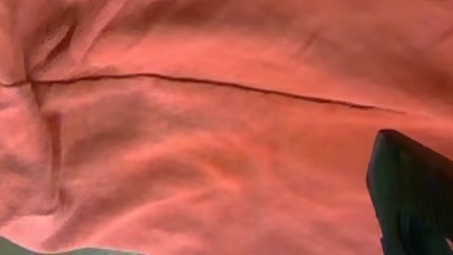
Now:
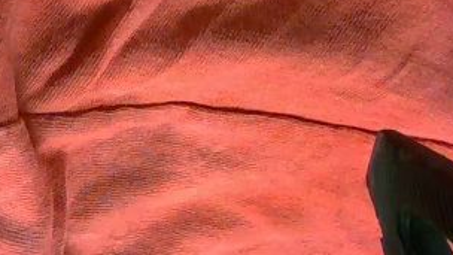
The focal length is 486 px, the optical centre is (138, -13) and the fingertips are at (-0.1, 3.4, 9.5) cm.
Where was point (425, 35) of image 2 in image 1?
[324, 20]
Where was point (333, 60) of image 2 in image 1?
[257, 39]
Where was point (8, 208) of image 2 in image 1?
[18, 149]
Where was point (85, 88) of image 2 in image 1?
[76, 62]
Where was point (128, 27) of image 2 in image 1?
[107, 15]
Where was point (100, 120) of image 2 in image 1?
[88, 87]
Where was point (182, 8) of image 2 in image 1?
[146, 1]
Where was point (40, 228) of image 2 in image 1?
[42, 165]
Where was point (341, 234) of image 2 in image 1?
[277, 181]
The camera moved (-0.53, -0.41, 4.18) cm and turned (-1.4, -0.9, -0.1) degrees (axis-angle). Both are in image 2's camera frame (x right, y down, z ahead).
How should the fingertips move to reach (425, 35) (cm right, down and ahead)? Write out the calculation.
Same point in image 1: (324, 20)
Lens distortion: small
With the camera's turn undone = (324, 20) rotated by (1.4, 0.9, 0.1) degrees = (332, 9)
Disparity in x = 332 - 425 = -93 px
Pixels from centre = 332 - 138 = 194 px
Depth = (focal length * move right - pixels from centre * move ahead) / disparity = (486 * (-0.53) - 194 * 4.18) / (-93) = (-257.58 - 810.92) / (-93) = -1068.5 / (-93) = 11.5 cm
Right of the camera = (x - centre x) * depth / focal length = (425 - 138) * 11.5 / 486 = 6.8 cm
Down from the camera = (y - centre y) * depth / focal length = (35 - (-13)) * 11.5 / 486 = 1.1 cm
Offset = (right, down, depth) - fingertips = (6.8, 1.1, 11.5) - (-0.1, 3.4, 9.5) = (6.9, -2.3, 2.0) cm
Between the fingers? no
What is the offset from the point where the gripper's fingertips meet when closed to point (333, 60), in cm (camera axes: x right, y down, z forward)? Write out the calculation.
Same point in image 1: (257, 39)
Lens distortion: small
With the camera's turn undone = (257, 39) rotated by (1.4, 0.9, 0.1) degrees = (265, 27)
Disparity in x = 265 - 333 = -68 px
Pixels from centre = 265 - 138 = 127 px
Depth = (focal length * move right - pixels from centre * move ahead) / disparity = (486 * (-0.53) - 127 * 4.18) / (-68) = (-257.58 - 530.86) / (-68) = -788.44 / (-68) = 11.6 cm
Right of the camera = (x - centre x) * depth / focal length = (333 - 138) * 11.6 / 486 = 4.7 cm
Down from the camera = (y - centre y) * depth / focal length = (60 - (-13)) * 11.6 / 486 = 1.7 cm
Offset = (right, down, depth) - fingertips = (4.7, 1.7, 11.6) - (-0.1, 3.4, 9.5) = (4.8, -1.7, 2.1) cm
Between the fingers? no
